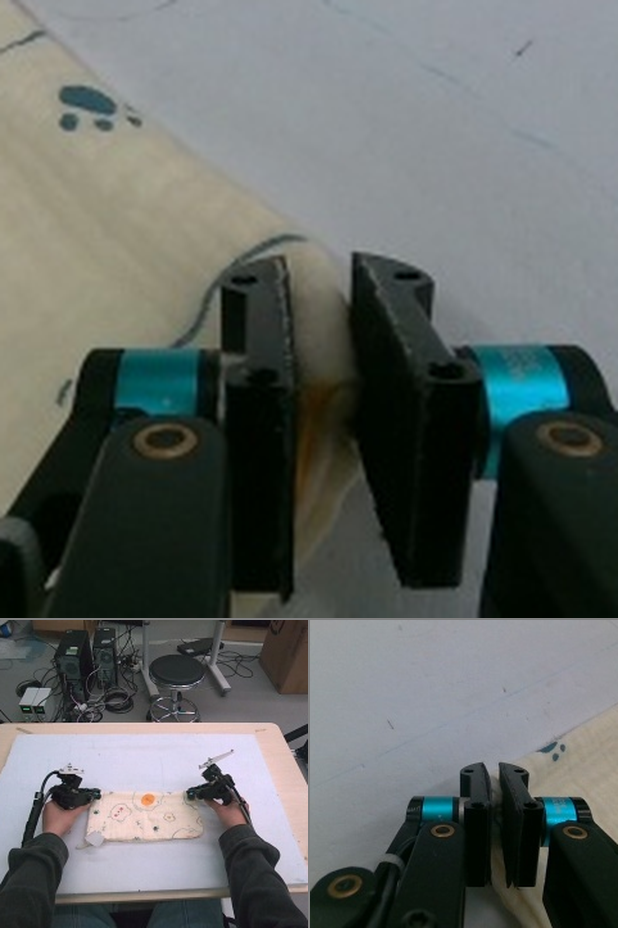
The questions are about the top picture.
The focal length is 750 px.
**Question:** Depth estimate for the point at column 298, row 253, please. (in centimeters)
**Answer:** About 10.6 centimeters.

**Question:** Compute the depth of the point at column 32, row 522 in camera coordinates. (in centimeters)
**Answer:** About 6.4 centimeters.

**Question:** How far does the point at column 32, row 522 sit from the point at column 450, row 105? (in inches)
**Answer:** About 3.7 inches.

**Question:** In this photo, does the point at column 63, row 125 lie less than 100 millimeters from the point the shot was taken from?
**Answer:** No.

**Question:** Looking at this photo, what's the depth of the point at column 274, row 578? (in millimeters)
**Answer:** About 78 millimeters.

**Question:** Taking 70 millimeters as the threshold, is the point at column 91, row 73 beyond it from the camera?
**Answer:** Yes.

